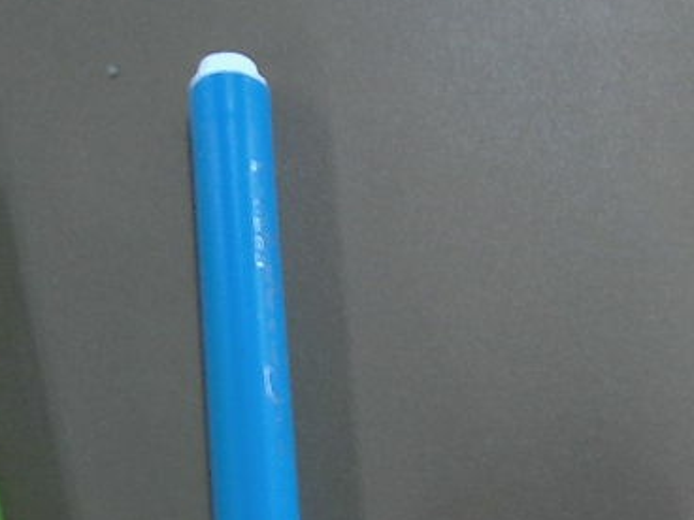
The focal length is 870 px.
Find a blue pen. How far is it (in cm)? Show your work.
Pixel: (251, 436)
Opposite edges: (208, 415), (291, 409)
Apparent span = √((291 - 208)² + (415 - 409)²) = 83 px
Real span ≈ 1.4 cm
Depth = focal length × real span / apparent span = 870 × 1.4 / 83 = 14.7 cm
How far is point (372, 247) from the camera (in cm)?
17.2
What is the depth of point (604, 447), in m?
0.167
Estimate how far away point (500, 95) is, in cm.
17.8
